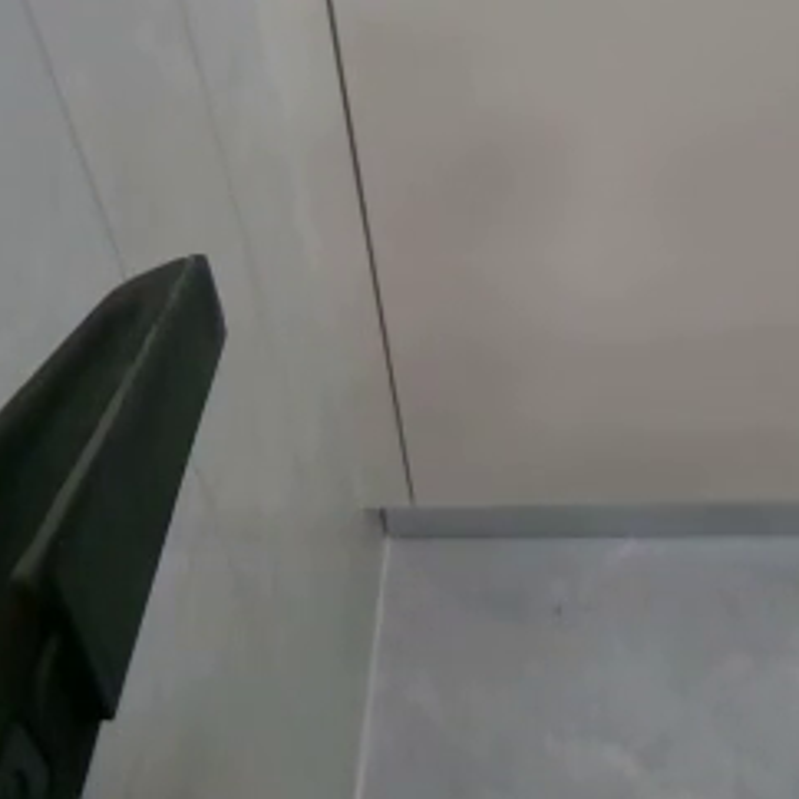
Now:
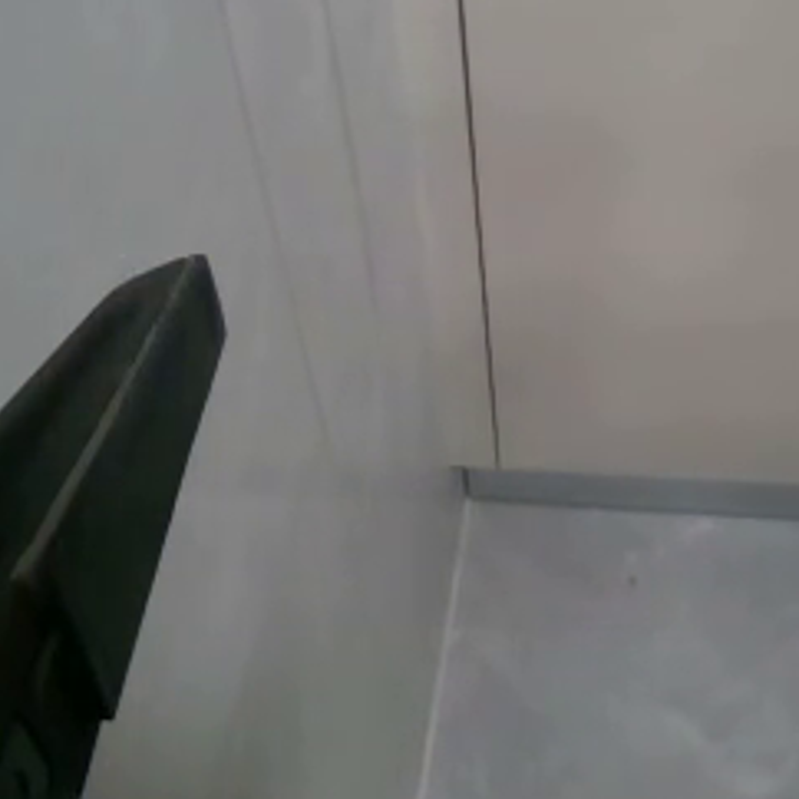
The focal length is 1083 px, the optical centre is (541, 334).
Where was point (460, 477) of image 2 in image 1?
[375, 517]
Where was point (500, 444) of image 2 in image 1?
[412, 480]
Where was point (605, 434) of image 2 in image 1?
[521, 466]
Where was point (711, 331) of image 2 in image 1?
[619, 358]
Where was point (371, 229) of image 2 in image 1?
[251, 282]
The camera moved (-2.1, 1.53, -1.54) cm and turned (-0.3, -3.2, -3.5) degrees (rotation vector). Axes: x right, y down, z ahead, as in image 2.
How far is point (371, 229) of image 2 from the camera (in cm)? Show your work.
Same point in image 1: (251, 282)
Lens distortion: small
Without the rotation = (251, 282) rotated by (0.3, 3.2, 3.5) degrees = (319, 261)
Parallax in x = 319 - 371 = -52 px
Pixels from centre = 319 - 541 = -222 px
Depth = (focal length · move right - pixels from centre · move ahead) / parallax = (1083 · (-2.1) - (-222) · (-1.54)) / (-52) = (-2274.3 - 341.88) / (-52) = -2616.18 / (-52) = 50.3 cm
